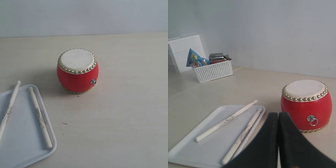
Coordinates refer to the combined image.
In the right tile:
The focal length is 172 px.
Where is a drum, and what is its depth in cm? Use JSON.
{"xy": [306, 104], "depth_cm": 41.1}
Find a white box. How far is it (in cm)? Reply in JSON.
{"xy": [182, 52], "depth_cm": 132.0}
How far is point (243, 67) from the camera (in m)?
1.12
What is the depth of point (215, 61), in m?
1.03
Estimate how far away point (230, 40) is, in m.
1.11
